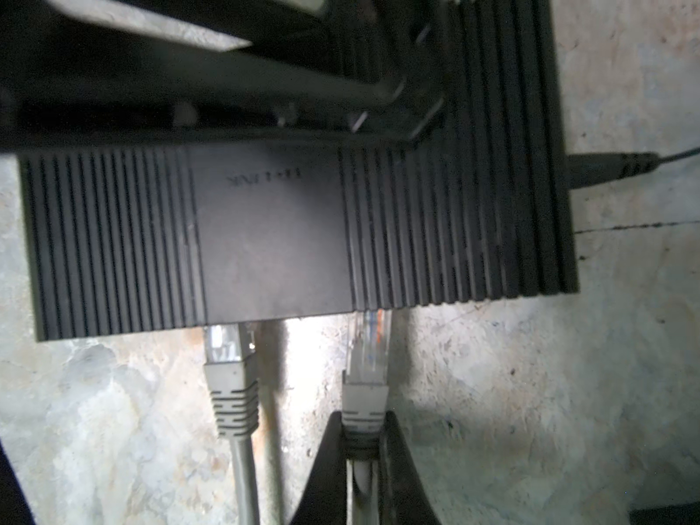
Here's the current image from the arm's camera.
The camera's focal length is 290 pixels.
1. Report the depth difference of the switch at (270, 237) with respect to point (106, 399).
-3.9 cm
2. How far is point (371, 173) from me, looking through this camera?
7.0 cm
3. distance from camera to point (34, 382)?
12.0 cm
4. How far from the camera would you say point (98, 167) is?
8.2 cm
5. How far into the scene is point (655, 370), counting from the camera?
8.4 cm
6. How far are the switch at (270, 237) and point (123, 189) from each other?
4.2 cm
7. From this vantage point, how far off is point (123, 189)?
8.1 cm
